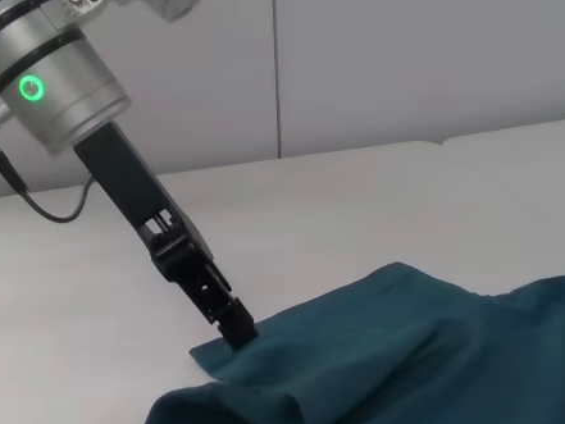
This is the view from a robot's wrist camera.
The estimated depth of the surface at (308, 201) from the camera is 0.738 meters.
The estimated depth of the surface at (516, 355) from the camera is 0.499 meters.
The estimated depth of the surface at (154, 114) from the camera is 0.800 meters.
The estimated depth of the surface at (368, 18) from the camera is 0.810 meters.
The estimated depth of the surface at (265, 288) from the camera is 0.597 meters.
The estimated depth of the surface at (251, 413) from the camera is 0.427 meters.
